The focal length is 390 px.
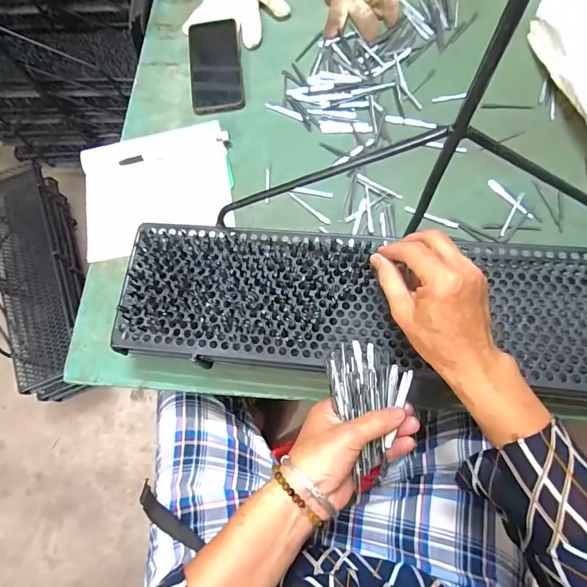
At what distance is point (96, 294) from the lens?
0.492 metres

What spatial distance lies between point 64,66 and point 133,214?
788mm

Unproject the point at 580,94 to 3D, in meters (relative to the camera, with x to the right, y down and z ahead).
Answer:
(0.355, -0.246, 0.480)

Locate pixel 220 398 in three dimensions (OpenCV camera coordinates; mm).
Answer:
(-100, 143, 531)

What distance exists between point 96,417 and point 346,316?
0.925 metres

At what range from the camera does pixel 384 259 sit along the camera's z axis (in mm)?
340

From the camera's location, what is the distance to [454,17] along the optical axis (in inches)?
22.93

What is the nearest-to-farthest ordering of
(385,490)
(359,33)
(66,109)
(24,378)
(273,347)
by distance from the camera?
1. (273,347)
2. (385,490)
3. (359,33)
4. (24,378)
5. (66,109)

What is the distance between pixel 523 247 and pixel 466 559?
12.76 inches

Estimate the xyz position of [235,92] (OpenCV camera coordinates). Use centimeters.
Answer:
(-8.7, -30.1, 58.0)

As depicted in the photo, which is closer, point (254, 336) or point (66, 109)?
point (254, 336)

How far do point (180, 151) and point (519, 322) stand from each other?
47.1cm

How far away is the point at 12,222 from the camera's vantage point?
1080 mm

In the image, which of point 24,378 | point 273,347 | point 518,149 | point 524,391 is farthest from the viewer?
point 24,378

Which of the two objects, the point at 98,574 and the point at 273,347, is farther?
the point at 98,574

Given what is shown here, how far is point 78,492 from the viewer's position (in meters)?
1.023

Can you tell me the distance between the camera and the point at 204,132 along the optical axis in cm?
54.7

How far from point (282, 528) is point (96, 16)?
134.0cm

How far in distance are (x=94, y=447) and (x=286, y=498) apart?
0.951 m

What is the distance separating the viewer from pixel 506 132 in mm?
529

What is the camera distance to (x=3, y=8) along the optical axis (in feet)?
3.312

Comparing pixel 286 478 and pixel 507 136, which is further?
pixel 507 136

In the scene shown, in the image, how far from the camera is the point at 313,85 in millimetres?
566
